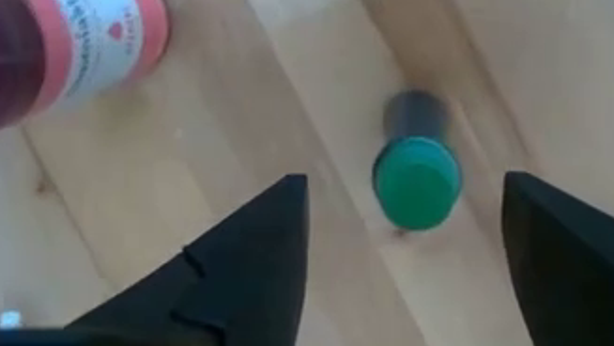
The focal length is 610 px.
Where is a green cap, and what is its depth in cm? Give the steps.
Position in the image: (415, 170)
Opposite edges: (417, 138), (417, 228)
Span in pixels = 228 - 138 = 90 px
Real span ≈ 1.9 cm
Depth = focal length · real span / span in pixels = 610 · 1.9 / 90 = 12.9 cm
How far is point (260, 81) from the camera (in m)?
0.189
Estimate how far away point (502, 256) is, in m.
0.194
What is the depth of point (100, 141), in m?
0.198
